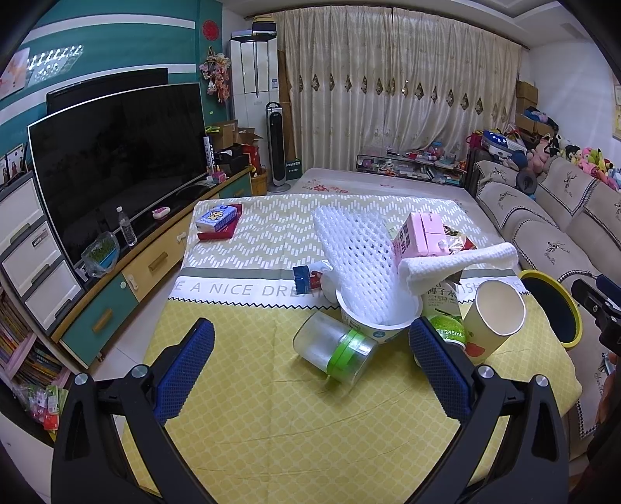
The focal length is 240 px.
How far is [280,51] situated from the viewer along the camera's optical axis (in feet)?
6.561

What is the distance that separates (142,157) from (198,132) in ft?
1.963

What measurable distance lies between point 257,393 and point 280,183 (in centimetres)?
245.5

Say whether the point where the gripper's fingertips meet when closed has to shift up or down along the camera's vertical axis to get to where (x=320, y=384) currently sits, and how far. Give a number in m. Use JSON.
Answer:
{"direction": "down", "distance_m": 0.094}

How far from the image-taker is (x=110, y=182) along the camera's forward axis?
100.6cm

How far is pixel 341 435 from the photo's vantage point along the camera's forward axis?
0.170 metres

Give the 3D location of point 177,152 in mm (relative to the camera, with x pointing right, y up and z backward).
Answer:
(-998, 782, -1507)

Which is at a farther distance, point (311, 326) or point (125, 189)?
point (125, 189)

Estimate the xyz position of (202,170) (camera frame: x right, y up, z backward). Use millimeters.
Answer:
(-898, 719, -1791)

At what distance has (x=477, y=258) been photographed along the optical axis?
0.184m

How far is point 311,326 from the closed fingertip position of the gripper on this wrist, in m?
0.095

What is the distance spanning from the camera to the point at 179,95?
51.49 inches

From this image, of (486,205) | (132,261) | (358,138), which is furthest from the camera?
(358,138)

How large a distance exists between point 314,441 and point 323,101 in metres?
2.975

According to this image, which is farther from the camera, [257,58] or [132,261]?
[257,58]

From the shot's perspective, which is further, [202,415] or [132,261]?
[132,261]

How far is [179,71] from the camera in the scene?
54.84 inches

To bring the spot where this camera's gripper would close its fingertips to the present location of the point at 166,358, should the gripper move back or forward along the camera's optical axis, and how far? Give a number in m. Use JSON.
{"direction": "back", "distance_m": 0.058}

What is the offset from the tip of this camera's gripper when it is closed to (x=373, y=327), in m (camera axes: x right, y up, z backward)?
(0.060, -0.030, -0.073)

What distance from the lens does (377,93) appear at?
222.5 cm

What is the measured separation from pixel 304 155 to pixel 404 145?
4.115ft

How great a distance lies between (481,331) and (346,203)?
37.8cm

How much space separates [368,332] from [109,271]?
3.979 ft

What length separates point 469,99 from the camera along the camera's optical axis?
1852 mm

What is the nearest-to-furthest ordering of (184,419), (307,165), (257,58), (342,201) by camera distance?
(184,419), (342,201), (257,58), (307,165)

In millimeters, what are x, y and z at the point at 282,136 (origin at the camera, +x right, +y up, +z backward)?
(-266, 1227, -2238)

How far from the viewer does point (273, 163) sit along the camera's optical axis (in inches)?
93.27
